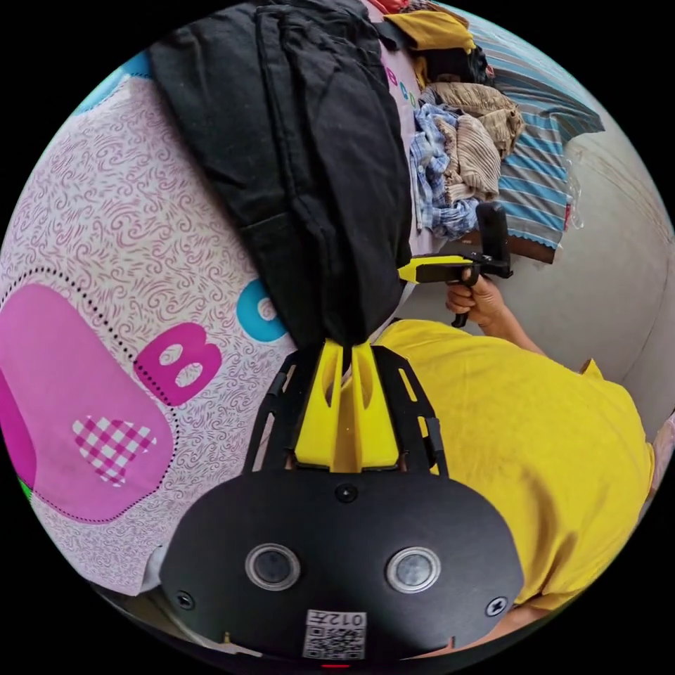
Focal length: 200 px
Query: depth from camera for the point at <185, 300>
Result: 67 mm
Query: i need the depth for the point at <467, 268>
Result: 187 mm
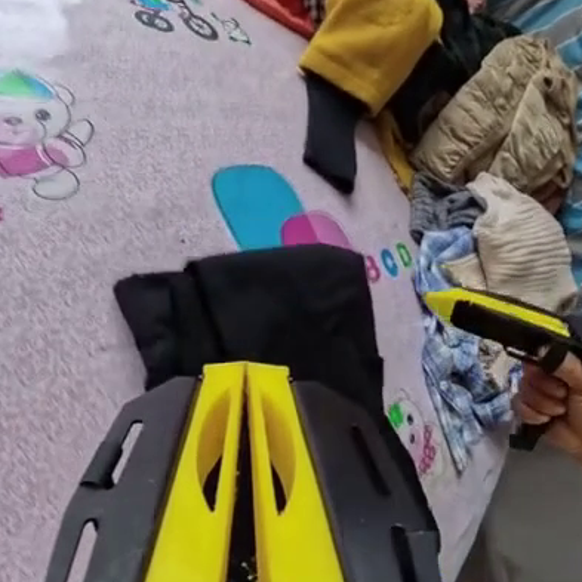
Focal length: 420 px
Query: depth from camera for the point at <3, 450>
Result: 167 mm
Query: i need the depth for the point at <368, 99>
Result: 560 mm
